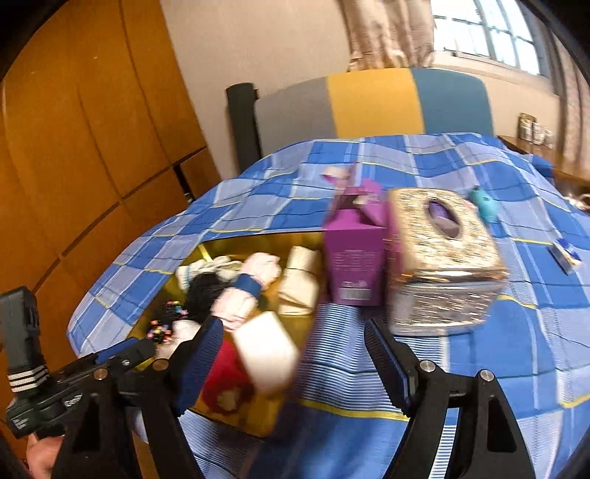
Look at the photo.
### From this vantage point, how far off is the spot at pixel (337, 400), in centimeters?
Roughly 19.2 cm from the viewpoint.

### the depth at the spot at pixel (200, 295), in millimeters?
326 mm, roughly.

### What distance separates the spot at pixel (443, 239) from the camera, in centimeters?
Maybe 17.6 cm.

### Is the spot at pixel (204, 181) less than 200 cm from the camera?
yes

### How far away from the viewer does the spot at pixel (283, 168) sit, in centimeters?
75.7 cm from the camera.

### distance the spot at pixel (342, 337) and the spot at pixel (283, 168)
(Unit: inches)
They're about 25.9 in apart.

